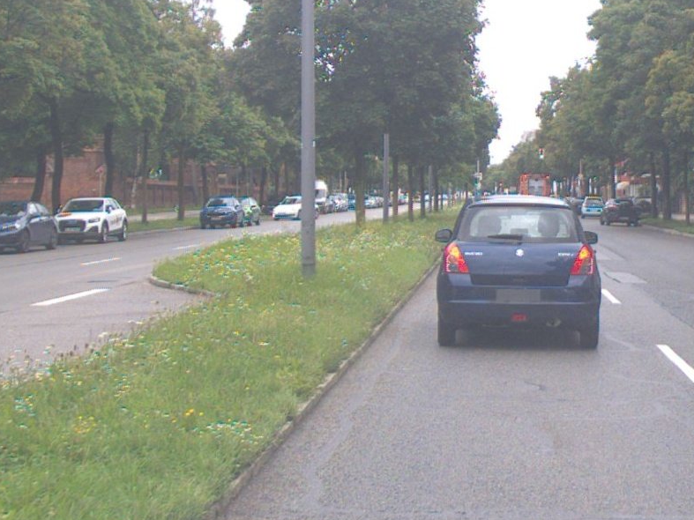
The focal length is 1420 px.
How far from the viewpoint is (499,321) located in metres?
13.6

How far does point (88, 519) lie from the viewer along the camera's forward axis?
5.64 meters

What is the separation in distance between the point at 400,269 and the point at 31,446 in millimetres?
14690

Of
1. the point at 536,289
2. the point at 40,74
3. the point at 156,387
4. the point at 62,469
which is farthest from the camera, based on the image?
the point at 40,74

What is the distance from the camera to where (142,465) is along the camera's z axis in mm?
6644

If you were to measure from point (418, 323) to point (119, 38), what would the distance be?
42651 mm

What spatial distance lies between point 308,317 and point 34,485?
8041mm

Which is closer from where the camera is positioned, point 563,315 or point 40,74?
point 563,315

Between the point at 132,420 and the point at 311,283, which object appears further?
the point at 311,283

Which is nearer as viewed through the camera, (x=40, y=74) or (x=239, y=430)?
(x=239, y=430)

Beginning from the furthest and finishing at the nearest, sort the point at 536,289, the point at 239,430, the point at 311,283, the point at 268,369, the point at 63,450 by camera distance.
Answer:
1. the point at 311,283
2. the point at 536,289
3. the point at 268,369
4. the point at 239,430
5. the point at 63,450

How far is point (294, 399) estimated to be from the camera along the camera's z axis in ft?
30.6

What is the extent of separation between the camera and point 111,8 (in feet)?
188

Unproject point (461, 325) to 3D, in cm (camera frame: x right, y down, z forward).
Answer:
(110, 61, 1375)

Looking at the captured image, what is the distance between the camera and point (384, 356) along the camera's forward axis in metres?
13.5

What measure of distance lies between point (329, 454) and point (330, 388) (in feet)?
6.30

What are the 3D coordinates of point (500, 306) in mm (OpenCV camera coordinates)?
(1476, 431, 13701)

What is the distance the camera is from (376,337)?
14.5 meters

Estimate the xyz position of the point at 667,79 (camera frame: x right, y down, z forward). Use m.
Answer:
(13.61, -7.32, 59.36)

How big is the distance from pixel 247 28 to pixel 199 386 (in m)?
31.6

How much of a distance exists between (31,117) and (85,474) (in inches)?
2144

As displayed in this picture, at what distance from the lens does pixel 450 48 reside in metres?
38.0

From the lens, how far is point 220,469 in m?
7.06
